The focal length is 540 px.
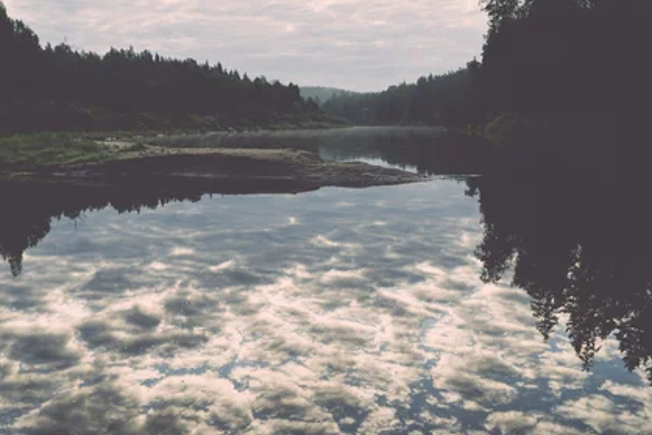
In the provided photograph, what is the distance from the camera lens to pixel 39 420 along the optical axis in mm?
7036

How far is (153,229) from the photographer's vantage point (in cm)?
1976

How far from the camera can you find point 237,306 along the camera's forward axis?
11.7m

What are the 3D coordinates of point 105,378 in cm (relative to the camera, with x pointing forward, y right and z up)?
(828, -341, -248)

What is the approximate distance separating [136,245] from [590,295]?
13.1 m

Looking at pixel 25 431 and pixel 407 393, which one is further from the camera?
pixel 407 393

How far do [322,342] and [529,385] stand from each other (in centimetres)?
350

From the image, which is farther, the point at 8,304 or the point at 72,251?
the point at 72,251

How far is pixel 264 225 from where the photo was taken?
20.6 m

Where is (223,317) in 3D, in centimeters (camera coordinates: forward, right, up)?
(1110, -211, -205)

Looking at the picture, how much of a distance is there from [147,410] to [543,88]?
66.7m

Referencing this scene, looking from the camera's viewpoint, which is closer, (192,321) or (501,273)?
(192,321)

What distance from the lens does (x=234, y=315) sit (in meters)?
11.2

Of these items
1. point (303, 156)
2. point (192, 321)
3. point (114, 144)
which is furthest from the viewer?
point (114, 144)

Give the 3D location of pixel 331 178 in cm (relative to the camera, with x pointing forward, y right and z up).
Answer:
(3394, 32, 247)

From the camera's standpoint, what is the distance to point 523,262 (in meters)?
15.4

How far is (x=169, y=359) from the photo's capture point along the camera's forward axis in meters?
9.03

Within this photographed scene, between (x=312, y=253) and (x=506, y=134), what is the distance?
229 ft

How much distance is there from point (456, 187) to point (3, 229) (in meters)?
23.3

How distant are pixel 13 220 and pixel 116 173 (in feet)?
51.5

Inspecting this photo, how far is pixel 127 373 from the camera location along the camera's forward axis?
8458mm

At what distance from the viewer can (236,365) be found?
8825 mm

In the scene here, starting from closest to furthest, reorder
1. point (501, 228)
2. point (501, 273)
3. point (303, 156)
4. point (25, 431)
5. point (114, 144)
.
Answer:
point (25, 431)
point (501, 273)
point (501, 228)
point (303, 156)
point (114, 144)
